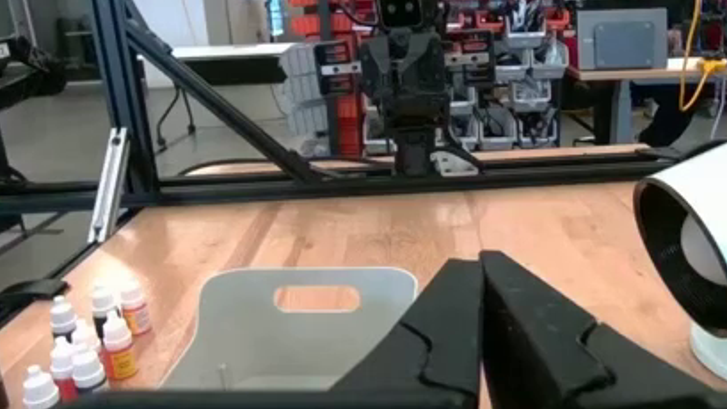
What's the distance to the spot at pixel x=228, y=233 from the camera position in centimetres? The distance between the lens and the spot at pixel x=228, y=233 is 68 centimeters.
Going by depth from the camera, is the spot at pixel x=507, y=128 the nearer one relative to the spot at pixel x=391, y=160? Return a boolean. false
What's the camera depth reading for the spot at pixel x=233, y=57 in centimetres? Looking through the camera, the spot at pixel x=233, y=57 is about 453 centimeters away.
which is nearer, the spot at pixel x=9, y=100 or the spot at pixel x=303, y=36 Of the spot at pixel x=9, y=100 and the spot at pixel x=303, y=36, the shallower in depth is the spot at pixel x=9, y=100.
